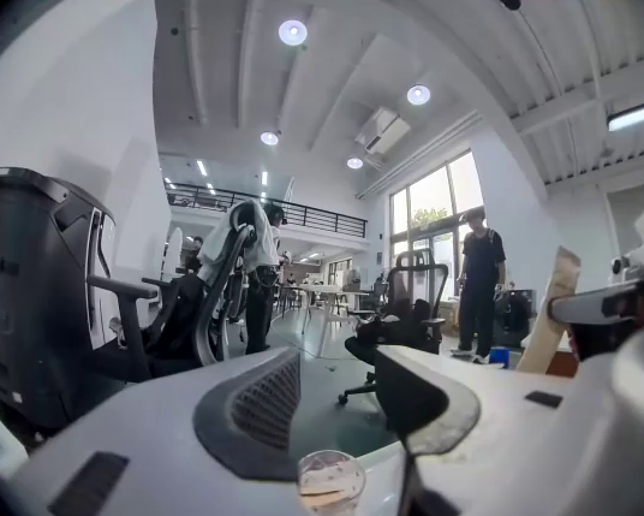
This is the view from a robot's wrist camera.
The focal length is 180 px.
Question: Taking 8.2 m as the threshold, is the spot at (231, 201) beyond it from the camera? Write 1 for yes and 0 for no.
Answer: 0

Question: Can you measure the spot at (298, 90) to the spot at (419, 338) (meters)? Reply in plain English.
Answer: About 6.25 m, straight-line.

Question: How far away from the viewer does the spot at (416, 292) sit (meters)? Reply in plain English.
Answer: I'd say 1.27 m.

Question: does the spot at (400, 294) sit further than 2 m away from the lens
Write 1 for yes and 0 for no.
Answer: 0

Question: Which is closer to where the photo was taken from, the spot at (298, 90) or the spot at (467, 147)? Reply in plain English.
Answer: Pretty sure it's the spot at (467, 147).

